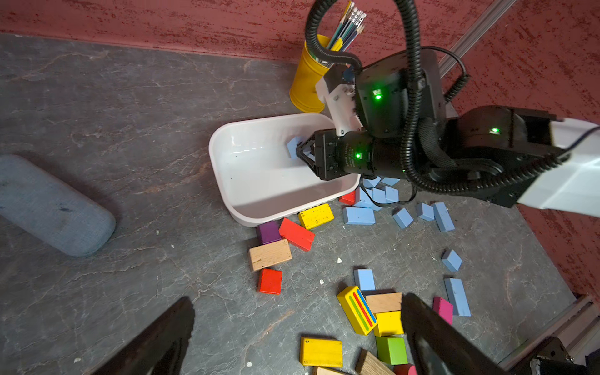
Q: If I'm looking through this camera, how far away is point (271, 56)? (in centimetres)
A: 54.6cm
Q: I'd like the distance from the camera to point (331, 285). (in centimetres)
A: 34.8cm
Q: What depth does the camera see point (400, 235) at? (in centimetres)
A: 43.3cm
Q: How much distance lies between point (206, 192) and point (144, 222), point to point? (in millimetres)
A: 92mm
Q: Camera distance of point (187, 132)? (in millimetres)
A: 382mm
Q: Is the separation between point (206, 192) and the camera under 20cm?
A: no
